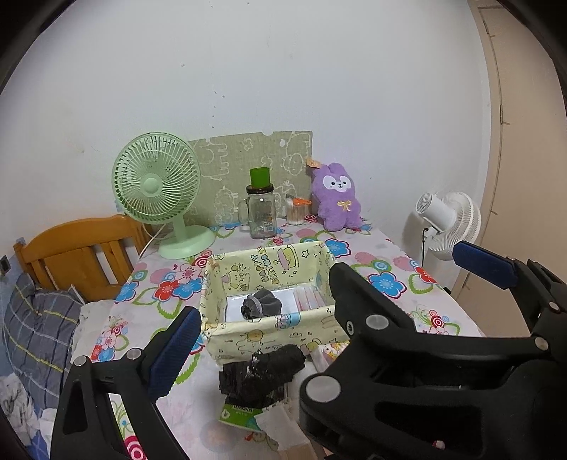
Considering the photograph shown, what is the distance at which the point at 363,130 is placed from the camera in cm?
62.9

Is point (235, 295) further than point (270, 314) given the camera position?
Yes

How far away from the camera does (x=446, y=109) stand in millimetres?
616

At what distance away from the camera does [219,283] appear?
0.340m

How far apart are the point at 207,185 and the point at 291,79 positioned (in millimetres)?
417

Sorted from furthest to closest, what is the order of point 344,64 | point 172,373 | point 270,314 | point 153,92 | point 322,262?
point 344,64 > point 153,92 > point 322,262 > point 270,314 > point 172,373

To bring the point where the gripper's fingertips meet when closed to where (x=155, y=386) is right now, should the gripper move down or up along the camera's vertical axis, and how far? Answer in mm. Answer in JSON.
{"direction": "down", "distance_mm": 17}

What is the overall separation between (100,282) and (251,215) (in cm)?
71.8

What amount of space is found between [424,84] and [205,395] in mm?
1123

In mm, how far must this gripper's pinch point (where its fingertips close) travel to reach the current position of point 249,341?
130

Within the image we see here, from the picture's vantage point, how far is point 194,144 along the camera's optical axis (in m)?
0.553

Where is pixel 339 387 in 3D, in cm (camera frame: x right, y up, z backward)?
(1.3, -3.3, -4.3)

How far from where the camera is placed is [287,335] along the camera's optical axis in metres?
0.240

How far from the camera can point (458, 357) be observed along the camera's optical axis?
0.128 feet

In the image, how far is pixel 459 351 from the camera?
0.135 feet

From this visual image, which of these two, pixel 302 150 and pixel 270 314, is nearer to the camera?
pixel 270 314

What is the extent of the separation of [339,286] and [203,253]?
50.0 centimetres

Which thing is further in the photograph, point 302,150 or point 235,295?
point 302,150

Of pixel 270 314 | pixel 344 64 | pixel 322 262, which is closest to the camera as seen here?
pixel 270 314

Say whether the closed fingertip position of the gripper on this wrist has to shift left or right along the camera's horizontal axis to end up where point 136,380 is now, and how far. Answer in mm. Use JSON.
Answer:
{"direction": "left", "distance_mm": 51}

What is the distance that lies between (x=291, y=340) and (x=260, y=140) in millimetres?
557

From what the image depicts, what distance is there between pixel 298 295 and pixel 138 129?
0.653 m

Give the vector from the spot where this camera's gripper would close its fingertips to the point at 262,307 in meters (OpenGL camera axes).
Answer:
(-0.035, -0.054, -0.182)

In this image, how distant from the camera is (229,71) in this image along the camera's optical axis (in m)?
0.461

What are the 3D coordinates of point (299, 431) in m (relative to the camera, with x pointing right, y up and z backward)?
(0.014, -0.189, -0.165)

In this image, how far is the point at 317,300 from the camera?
353mm

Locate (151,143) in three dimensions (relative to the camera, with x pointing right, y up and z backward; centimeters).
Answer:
(-27.3, 21.1, -34.3)
